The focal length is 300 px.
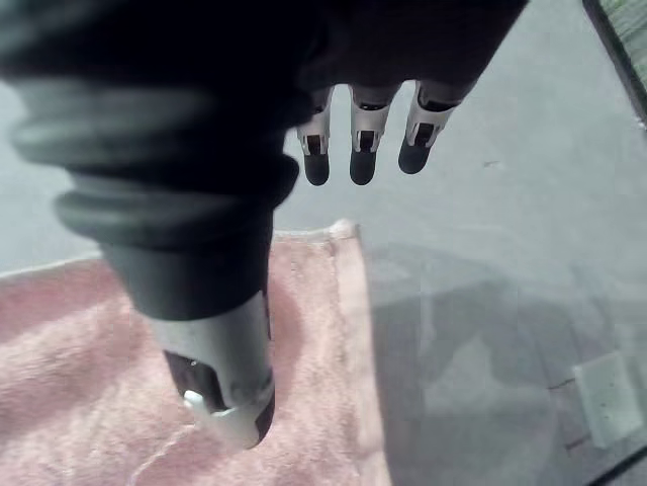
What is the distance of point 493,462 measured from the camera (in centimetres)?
26.8

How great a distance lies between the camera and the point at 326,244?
0.978 feet

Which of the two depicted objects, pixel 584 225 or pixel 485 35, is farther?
pixel 584 225

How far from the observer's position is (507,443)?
0.28 meters

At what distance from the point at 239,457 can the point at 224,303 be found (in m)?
0.21

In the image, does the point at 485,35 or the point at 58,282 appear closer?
the point at 485,35

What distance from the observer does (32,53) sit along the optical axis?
3.8 cm

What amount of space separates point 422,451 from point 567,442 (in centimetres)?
16.6

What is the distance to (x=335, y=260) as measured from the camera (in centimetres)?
29.5

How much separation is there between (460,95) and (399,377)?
235 mm

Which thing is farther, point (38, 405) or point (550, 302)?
point (550, 302)

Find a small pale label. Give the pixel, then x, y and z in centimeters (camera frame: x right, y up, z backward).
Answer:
(607, 400), at (31.9, -16.0, -32.6)

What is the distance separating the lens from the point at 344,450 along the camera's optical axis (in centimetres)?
23.7

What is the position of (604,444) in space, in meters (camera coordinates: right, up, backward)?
(0.299, -0.197, -0.307)

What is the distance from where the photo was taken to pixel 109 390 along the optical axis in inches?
8.23

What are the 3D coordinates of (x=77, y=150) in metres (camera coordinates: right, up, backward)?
(-0.034, 0.015, -0.044)

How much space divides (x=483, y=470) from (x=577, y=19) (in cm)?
86.8

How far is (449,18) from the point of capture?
6.0 centimetres
